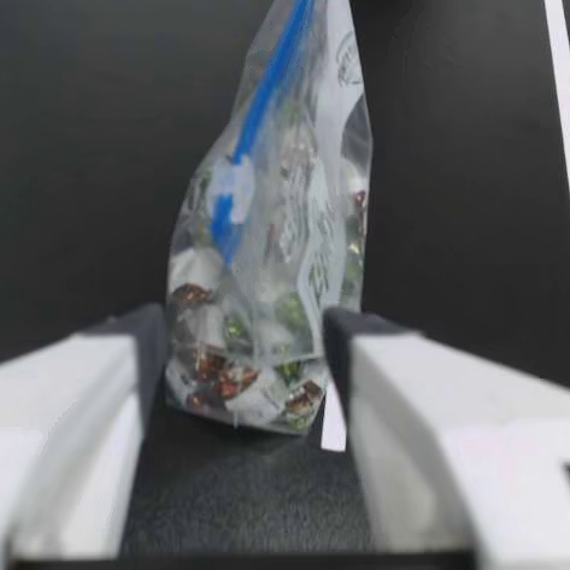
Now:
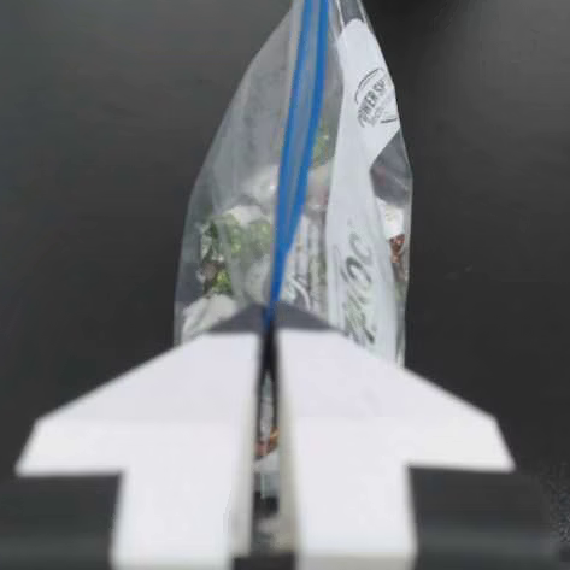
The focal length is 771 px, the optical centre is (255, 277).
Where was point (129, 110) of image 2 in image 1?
[115, 75]
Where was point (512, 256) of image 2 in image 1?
[469, 221]
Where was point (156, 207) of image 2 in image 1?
[140, 168]
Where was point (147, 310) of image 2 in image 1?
[131, 262]
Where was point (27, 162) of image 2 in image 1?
[17, 121]
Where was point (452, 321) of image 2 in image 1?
[412, 279]
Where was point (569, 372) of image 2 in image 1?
[516, 328]
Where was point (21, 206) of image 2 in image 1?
[12, 163]
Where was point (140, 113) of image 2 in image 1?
[125, 79]
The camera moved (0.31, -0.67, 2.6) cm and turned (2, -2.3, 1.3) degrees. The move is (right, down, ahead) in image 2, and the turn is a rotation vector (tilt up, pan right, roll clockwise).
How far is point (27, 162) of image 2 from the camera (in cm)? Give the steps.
In image 1: (17, 121)
Lens distortion: small
With the camera's turn undone = (17, 121) rotated by (-2, 2.3, -1.3) degrees = (49, 155)
Parallax in x = 49 − 27 = 22 px
Pixels from centre = 49 − 255 = -206 px
Depth = (focal length × move right − pixels from centre × move ahead) / parallax = (771 × 0.31 − (-206) × 2.6) / 22 = (239.01 − (-535.6)) / 22 = 774.61 / 22 = 35.2 cm
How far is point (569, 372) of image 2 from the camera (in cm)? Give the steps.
In image 1: (516, 328)
Lens distortion: small
With the camera's turn undone = (516, 328) rotated by (-2, 2.3, -1.3) degrees = (553, 350)
Parallax in y = 350 − 372 = -22 px
Pixels from centre = 350 − 277 = 73 px
Depth = (focal length × move down − pixels from centre × move ahead) / parallax = (771 × (-0.67) − 73 × 2.6) / (-22) = (-516.57 − 189.8) / (-22) = -706.37 / (-22) = 32.1 cm
